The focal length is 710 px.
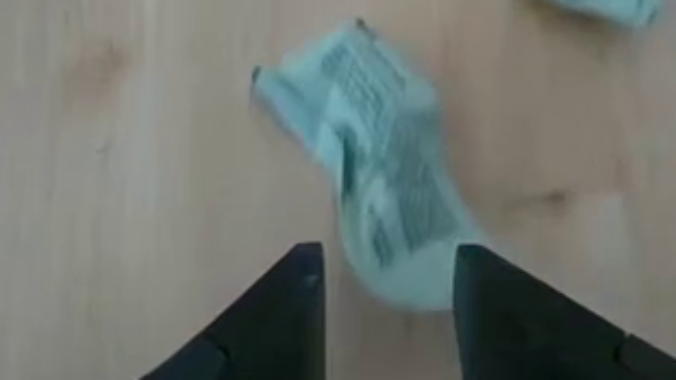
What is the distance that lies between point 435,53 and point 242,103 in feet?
0.13

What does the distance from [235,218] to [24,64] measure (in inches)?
2.06

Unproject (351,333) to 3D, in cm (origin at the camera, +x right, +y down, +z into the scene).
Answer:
(0.2, 2.5, 12.5)

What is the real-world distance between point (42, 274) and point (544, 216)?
9.2 centimetres

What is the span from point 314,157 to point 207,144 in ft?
0.07

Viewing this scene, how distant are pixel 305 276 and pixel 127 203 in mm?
51

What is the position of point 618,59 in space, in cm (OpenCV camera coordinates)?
(5.6, -2.6, 14.0)

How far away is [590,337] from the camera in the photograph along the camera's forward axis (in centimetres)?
7.5

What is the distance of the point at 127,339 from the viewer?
0.12 m

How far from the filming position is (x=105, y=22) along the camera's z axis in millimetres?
138

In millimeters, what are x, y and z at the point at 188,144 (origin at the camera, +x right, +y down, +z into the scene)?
(-28, -9, 133)

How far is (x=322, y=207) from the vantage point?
0.428 feet

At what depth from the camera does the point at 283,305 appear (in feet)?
0.28

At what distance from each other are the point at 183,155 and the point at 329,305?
3.9 centimetres

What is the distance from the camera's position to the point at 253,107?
0.14 meters

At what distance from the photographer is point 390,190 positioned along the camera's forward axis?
0.12 metres

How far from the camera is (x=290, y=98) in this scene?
0.436 feet

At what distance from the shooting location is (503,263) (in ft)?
0.33
